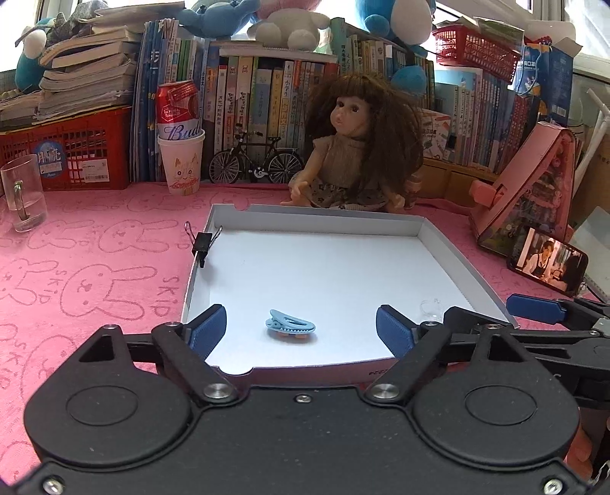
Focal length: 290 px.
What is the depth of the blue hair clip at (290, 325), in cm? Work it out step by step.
True span ≈ 3.8 cm
Opposite edges: (268, 318), (311, 333)
Apparent span = √((311 - 268)² + (333 - 318)²) = 46 px
Distance from the camera = focal length × true span / apparent span = 290 × 3.8 / 46 = 24.0 cm
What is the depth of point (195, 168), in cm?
42.2
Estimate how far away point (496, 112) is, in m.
0.507
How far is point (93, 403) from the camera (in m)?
0.044
